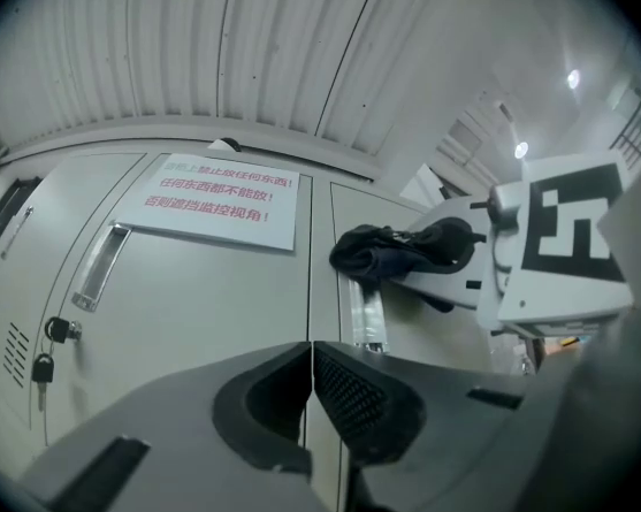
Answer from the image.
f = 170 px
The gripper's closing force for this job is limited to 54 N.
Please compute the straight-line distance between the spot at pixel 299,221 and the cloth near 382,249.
106 millimeters
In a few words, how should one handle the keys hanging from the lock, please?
Grip the key head and turn gently.
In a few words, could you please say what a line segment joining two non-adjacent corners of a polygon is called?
It is called a diagonal.
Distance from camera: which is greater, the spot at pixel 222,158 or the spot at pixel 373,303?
the spot at pixel 222,158
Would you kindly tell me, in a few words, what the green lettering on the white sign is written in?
Chinese, but the lettering is red.
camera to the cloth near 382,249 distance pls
144 millimeters
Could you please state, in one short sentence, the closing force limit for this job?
The closing force is limited to 54 N.
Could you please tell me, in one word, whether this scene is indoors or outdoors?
Indoors
